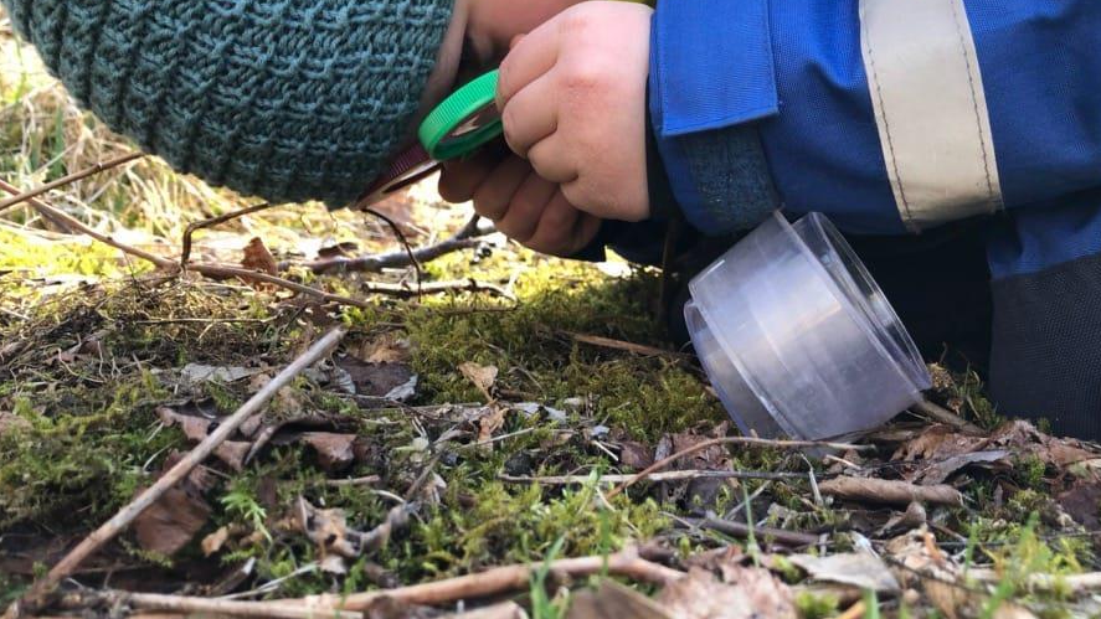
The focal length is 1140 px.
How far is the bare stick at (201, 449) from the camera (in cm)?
28.7
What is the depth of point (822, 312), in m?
0.406
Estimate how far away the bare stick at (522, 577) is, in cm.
26.1
